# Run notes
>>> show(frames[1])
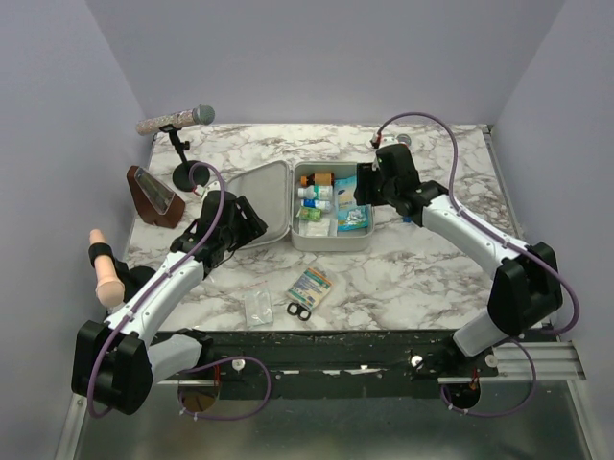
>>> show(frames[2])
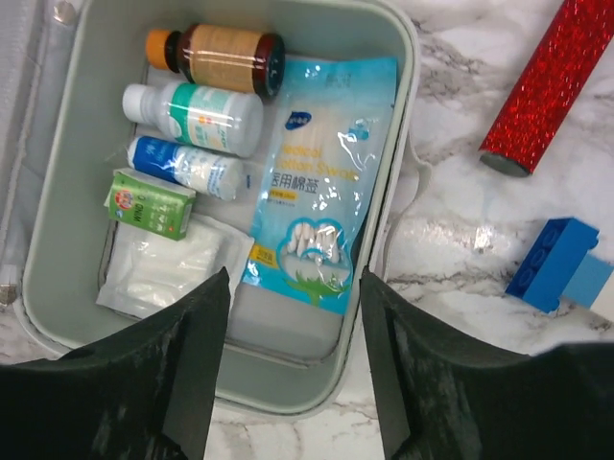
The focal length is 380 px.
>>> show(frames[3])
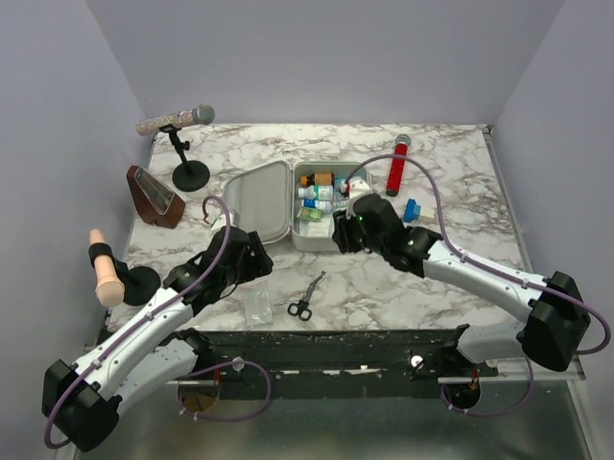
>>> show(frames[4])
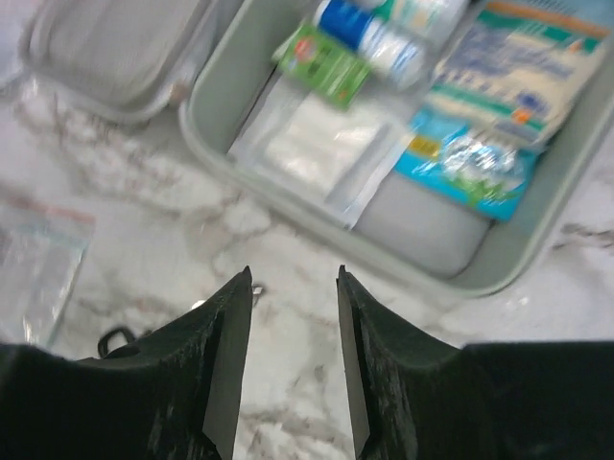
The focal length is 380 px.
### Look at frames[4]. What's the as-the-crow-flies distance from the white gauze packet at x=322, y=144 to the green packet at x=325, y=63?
roughly 55 mm

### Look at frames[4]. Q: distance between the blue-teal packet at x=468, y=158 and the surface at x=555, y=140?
roughly 54 mm

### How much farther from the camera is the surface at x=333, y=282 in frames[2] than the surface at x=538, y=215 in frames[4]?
52 mm

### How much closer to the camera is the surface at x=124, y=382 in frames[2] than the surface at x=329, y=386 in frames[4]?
220 mm

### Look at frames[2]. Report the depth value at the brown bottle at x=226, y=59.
roughly 259 mm

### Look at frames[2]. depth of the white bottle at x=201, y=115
roughly 258 mm

